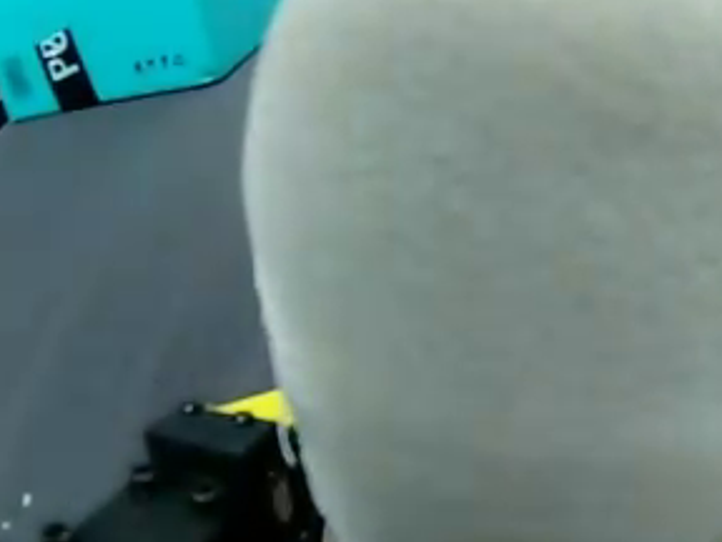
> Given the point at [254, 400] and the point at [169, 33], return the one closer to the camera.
point at [254, 400]
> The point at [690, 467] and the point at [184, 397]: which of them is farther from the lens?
point at [184, 397]
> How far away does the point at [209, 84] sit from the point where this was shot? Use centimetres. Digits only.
36.1
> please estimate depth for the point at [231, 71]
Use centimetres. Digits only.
37.2
